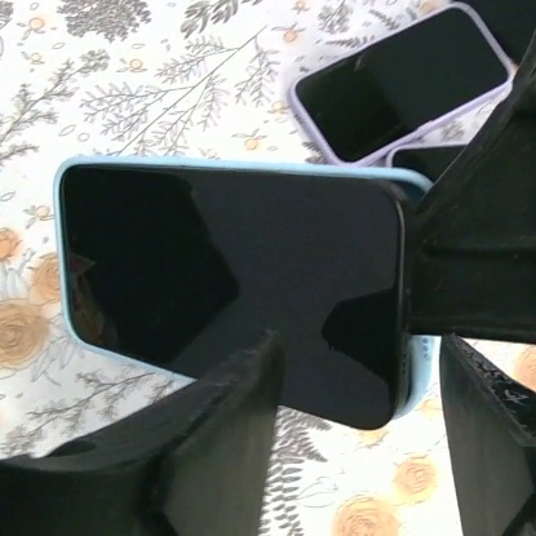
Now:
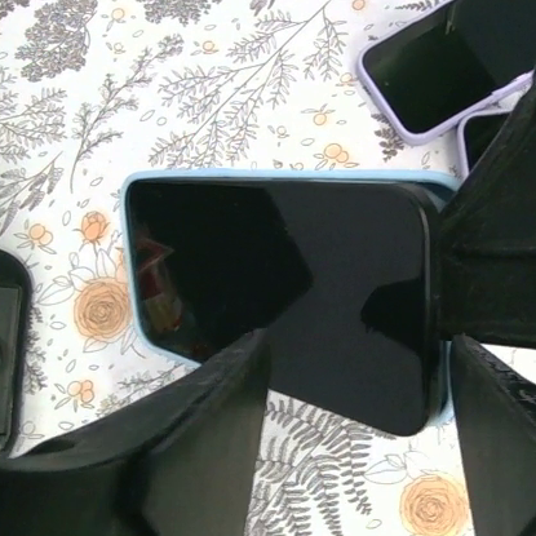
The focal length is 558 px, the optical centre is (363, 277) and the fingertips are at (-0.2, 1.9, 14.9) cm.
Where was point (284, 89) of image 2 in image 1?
[215, 113]
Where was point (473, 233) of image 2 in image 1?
[443, 230]
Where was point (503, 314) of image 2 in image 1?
[470, 309]
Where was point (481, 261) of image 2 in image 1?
[450, 258]
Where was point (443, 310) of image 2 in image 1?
[412, 304]
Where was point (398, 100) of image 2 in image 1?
[330, 129]
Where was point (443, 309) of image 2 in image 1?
[413, 303]
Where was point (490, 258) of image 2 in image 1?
[460, 255]
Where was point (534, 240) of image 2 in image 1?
[504, 238]
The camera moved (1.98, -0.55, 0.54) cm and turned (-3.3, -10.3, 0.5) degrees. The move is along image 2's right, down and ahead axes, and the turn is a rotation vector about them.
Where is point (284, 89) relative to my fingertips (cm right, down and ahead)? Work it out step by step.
Same point in image 1: (215, 113)
Lens distortion: small
Without the rotation = (215, 113) rotated by (3.3, 10.3, -0.5) degrees = (315, 84)
Disparity in x = 315 - 284 = 31 px
Pixels from centre = 315 - 363 = -48 px
Depth = (focal length · move right - pixels from centre · move ahead) / disparity = (558 · 1.98 - (-48) · 0.54) / 31 = (1104.84 - (-25.92)) / 31 = 1130.76 / 31 = 36.5 cm
Right of the camera = (x - centre x) · depth / focal length = (284 - 363) · 36.5 / 558 = -5.2 cm
Down from the camera = (y - centre y) · depth / focal length = (89 - 277) · 36.5 / 558 = -12.3 cm
Offset = (right, down, depth) - fingertips = (-5.2, -12.3, 36.5) - (-0.2, 1.9, 14.9) = (-5.0, -14.2, 21.6) cm
Between the fingers? no
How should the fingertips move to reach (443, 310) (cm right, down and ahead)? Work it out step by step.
Same point in image 1: (412, 304)
Lens distortion: small
Without the rotation = (412, 304) rotated by (3.3, 10.3, -0.5) degrees = (516, 271)
Disparity in x = 516 - 443 = 73 px
Pixels from centre = 516 - 363 = 153 px
Depth = (focal length · move right - pixels from centre · move ahead) / disparity = (558 · 1.98 - 153 · 0.54) / 73 = (1104.84 - 82.62) / 73 = 1022.22 / 73 = 14.0 cm
Right of the camera = (x - centre x) · depth / focal length = (443 - 363) · 14.0 / 558 = 2.0 cm
Down from the camera = (y - centre y) · depth / focal length = (310 - 277) · 14.0 / 558 = 0.8 cm
Offset = (right, down, depth) - fingertips = (2.0, 0.8, 14.0) - (-0.2, 1.9, 14.9) = (2.2, -1.1, -0.9) cm
Between the fingers? maybe
